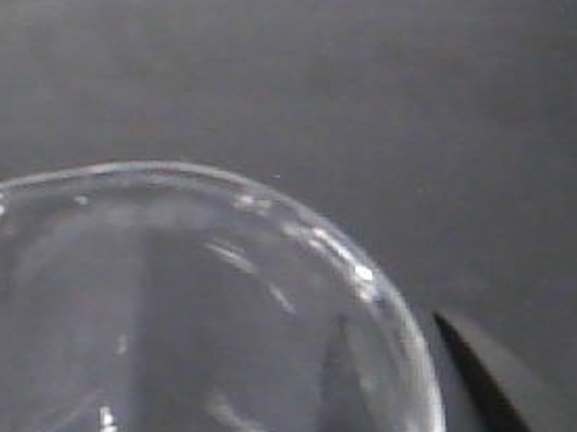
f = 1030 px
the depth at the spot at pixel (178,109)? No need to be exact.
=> 15 inches.
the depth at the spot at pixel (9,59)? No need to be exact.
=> 16 inches.
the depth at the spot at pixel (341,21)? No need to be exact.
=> 17 inches.
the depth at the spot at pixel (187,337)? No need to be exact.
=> 5 inches.
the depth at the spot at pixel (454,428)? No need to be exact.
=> 4 inches.
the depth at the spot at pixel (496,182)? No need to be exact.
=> 15 inches.
